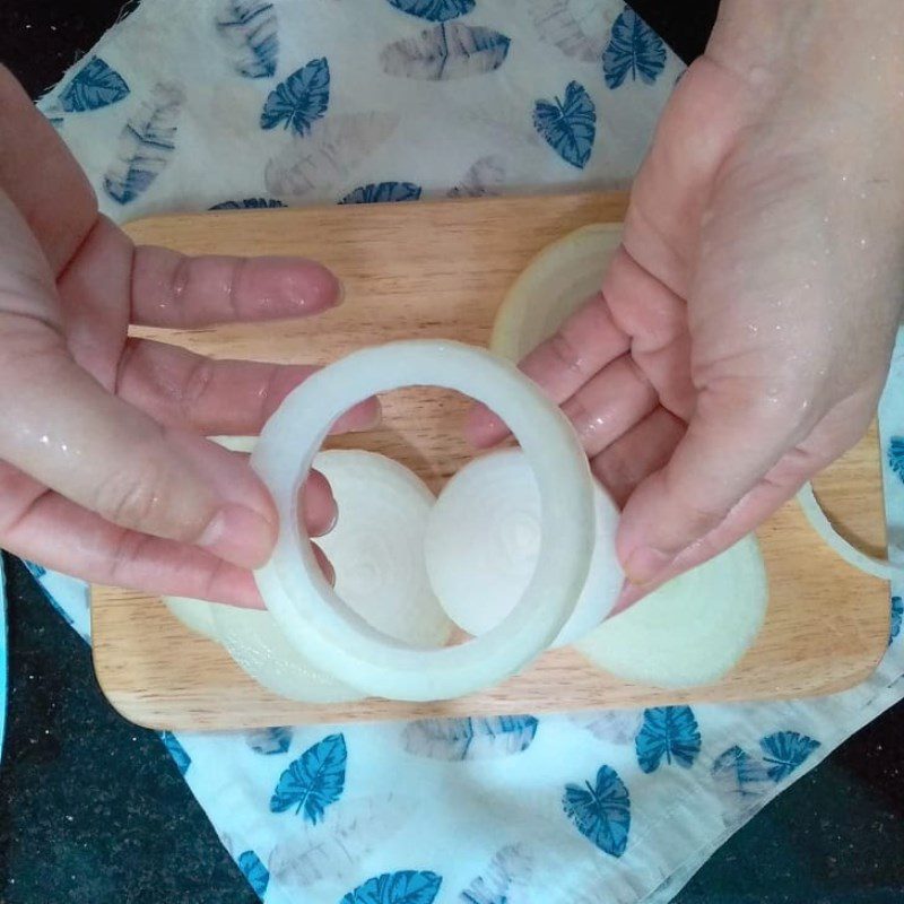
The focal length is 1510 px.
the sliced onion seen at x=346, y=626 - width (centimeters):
8.5
